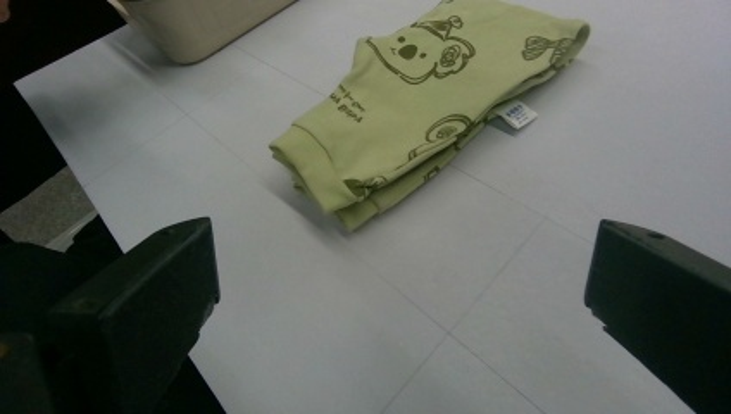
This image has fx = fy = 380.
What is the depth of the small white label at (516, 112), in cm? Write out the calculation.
Actual size: about 2.0 cm
Opposite edges: (507, 104), (527, 123)
Size in pixels = sqrt((527 - 507)^2 + (123 - 104)^2) = 28 px
Distance = focal length * actual size / size in pixels = 380 * 2.0 / 28 = 27.1 cm
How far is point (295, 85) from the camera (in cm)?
34.6
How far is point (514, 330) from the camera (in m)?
0.193
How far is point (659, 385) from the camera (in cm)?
16.9
